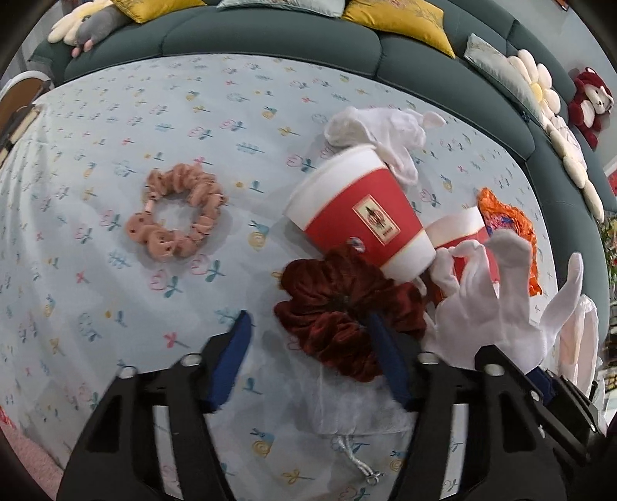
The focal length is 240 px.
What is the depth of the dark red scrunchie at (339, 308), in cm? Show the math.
True size ≈ 5.9 cm
Edge pixels: (316, 359), (375, 266)
Size in pixels = √((375 − 316)² + (359 − 266)²) = 110 px
Distance = focal length × true size / size in pixels = 240 × 5.9 / 110 = 12.9 cm
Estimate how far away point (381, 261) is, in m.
0.13
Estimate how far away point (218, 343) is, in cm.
8.7
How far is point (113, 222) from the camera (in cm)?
13.7
